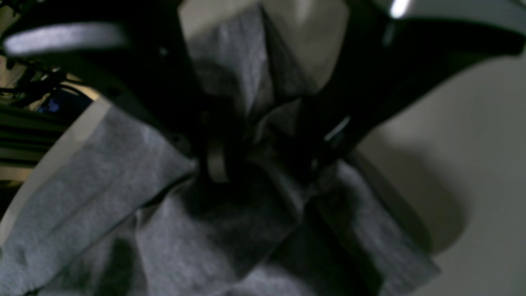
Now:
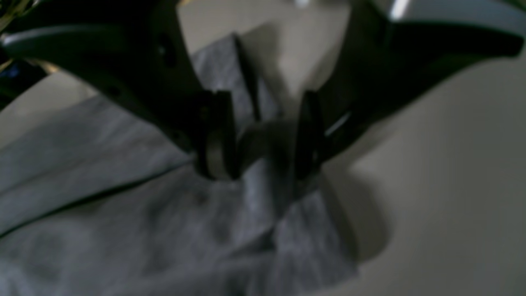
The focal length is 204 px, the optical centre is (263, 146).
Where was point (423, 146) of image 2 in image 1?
out of view
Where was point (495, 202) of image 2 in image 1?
out of view
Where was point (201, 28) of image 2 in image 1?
out of view
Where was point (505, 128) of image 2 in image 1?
out of view
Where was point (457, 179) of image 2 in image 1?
out of view
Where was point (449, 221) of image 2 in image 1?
out of view
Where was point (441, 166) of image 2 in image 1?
out of view
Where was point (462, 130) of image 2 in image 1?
out of view
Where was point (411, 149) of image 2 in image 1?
out of view
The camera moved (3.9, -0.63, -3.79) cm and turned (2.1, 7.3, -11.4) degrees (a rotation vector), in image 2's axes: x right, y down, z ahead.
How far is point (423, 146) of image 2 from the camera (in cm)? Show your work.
Same point in image 1: out of view, so can't triangulate
Depth by eye ≈ 13.1 cm
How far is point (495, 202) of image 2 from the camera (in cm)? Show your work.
Same point in image 1: out of view, so can't triangulate
Depth by eye ≈ 11.7 cm
